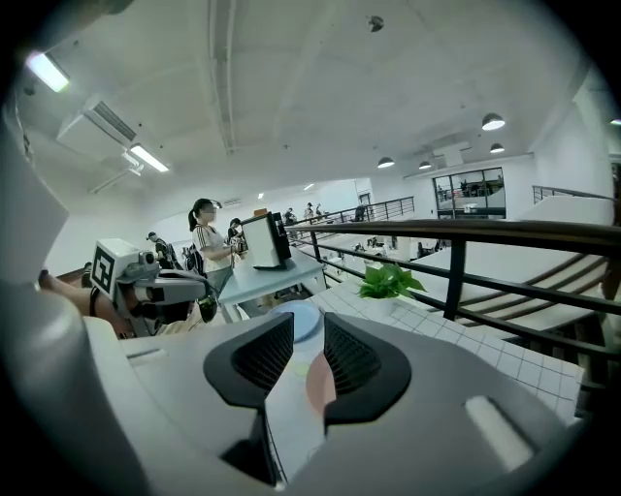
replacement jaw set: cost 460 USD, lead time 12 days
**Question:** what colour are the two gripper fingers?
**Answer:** The gripper fingers are black.

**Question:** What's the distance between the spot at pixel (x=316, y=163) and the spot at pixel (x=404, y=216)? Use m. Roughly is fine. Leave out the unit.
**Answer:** 4.7

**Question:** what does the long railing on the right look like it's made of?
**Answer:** The railing looks like it's made of metal.

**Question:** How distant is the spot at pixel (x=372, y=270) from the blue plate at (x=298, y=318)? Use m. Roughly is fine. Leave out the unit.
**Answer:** 0.4

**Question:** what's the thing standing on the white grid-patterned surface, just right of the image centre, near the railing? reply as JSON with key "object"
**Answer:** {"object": "potted plant"}

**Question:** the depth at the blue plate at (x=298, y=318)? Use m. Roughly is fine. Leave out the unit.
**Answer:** 0.6

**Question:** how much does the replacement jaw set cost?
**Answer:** The replacement jaw set costs 460 USD.

